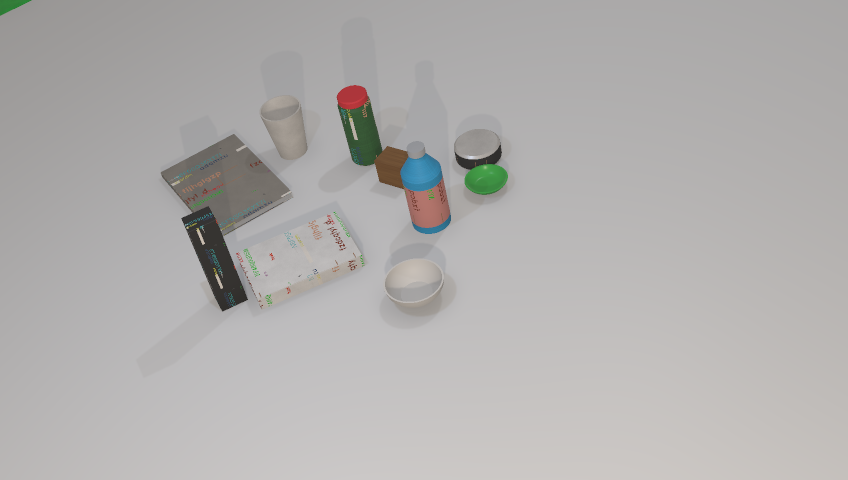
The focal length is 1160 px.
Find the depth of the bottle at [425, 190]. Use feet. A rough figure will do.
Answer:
6 feet.
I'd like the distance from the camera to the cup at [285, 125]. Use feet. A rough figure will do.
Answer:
7 feet.
